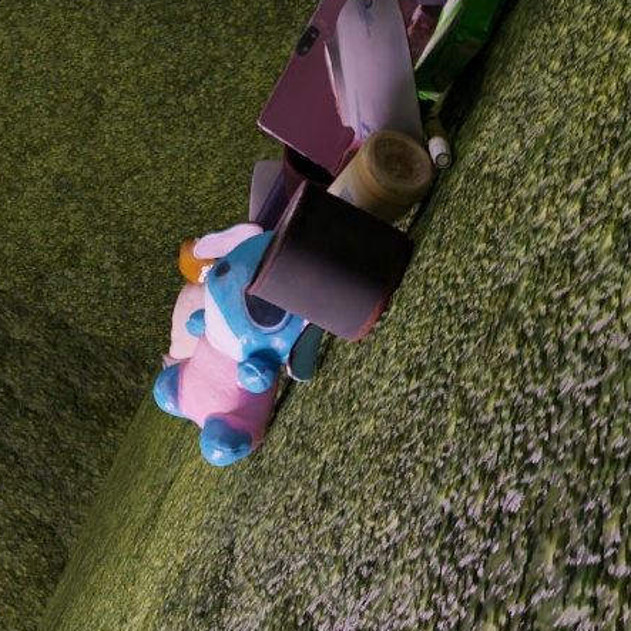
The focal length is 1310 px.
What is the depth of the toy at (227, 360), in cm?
106.7
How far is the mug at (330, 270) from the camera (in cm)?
88.0
